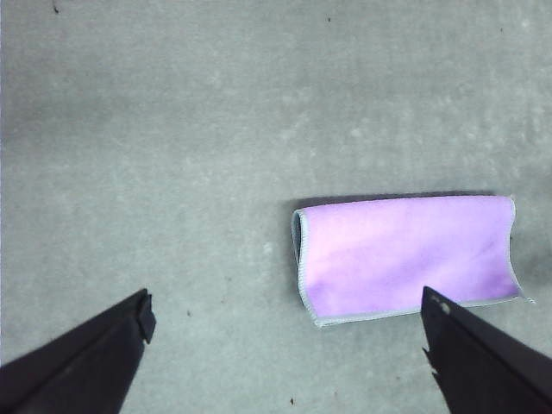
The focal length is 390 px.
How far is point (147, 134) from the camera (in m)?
0.326
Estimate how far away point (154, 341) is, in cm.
31.9
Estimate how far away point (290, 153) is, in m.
0.369
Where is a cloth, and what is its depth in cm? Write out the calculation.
Position in the image: (368, 254)
Opposite edges: (400, 198), (414, 311)
Apparent size = √((414 − 400)² + (311 − 198)²) = 114 px
True size ≈ 11.5 cm
Distance = focal length × true size ÷ apparent size = 390 × 11.5 ÷ 114 = 39.3 cm
